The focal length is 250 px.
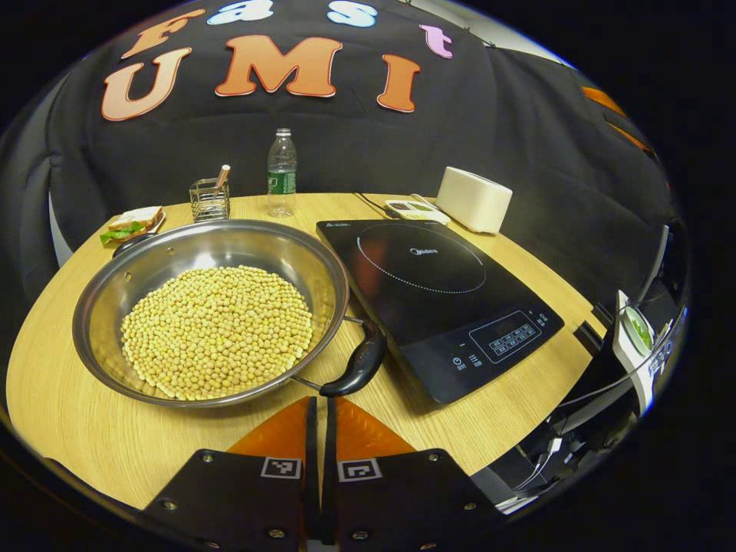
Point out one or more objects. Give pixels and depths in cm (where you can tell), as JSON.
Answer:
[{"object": "wire holder", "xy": [208, 199]}, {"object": "wide steel pot", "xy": [165, 264], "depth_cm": 23.3}, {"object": "small divided dish", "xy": [413, 208], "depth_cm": 64.5}, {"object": "plate", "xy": [159, 221], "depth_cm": 39.2}, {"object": "water bottle", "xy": [281, 172]}, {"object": "black induction cooktop", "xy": [442, 295], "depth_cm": 27.6}]

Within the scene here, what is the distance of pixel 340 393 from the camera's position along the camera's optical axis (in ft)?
0.454

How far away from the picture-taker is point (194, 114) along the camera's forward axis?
0.415m

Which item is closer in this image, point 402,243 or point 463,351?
point 463,351

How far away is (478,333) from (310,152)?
28.56 inches

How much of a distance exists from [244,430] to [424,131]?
1.036m

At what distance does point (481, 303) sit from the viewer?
278 millimetres

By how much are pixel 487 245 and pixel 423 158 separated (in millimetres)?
507

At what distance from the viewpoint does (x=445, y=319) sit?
24.3 cm

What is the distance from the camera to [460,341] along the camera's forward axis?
0.221 meters

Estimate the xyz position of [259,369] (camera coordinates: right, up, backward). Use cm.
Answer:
(-8.9, -9.2, -18.0)

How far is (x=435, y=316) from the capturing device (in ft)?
0.804

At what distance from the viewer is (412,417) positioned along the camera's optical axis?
0.192 metres

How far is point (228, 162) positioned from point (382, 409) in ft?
2.556

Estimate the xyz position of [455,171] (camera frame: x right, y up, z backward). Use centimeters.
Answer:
(27.1, 34.3, -63.2)

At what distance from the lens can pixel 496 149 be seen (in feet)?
3.018

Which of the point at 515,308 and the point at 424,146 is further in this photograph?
the point at 424,146

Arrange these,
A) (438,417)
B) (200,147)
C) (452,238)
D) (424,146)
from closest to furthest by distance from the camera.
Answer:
1. (438,417)
2. (452,238)
3. (200,147)
4. (424,146)
